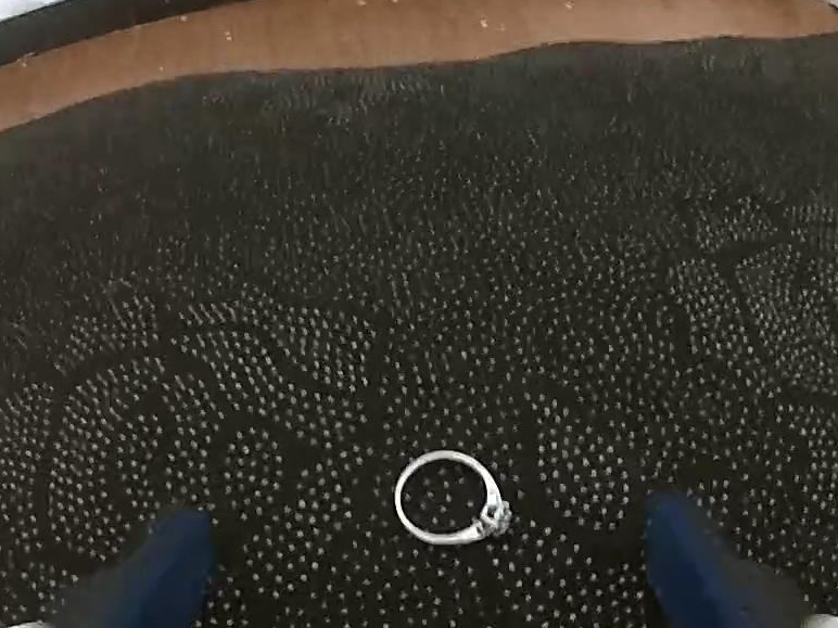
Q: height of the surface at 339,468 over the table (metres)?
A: 0.000 m
